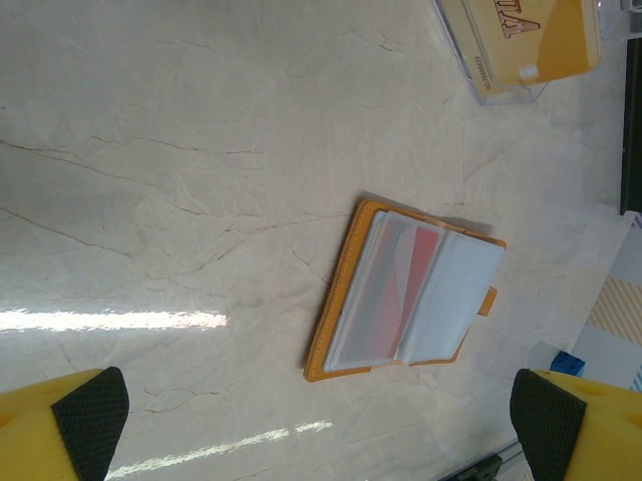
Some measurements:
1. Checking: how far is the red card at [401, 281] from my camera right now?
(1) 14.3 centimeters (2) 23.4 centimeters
2
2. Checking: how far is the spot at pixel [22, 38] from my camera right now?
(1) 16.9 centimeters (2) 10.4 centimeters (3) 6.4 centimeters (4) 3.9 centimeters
2
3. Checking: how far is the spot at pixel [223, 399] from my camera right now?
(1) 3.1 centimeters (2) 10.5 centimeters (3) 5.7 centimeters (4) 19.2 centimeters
4
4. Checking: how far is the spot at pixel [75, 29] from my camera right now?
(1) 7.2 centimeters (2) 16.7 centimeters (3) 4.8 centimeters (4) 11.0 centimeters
4
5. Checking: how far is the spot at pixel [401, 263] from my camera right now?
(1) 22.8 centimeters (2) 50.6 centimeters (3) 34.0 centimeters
1
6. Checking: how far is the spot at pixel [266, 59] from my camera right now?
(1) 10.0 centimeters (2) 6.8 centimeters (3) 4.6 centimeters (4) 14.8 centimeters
4
